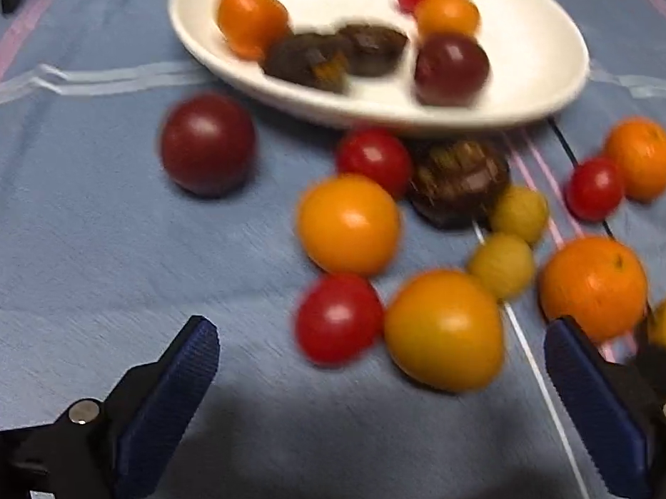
<question>Give me the width of the red tomato at pixel x=341, y=312, please. Roughly is fine. Write numbers in words.</question>
<answer>Three centimetres.</answer>
<question>Find the depth of the red tomato at pixel x=341, y=312. Roughly is fine. Write numbers in words.</question>
<answer>Thirteen centimetres.</answer>
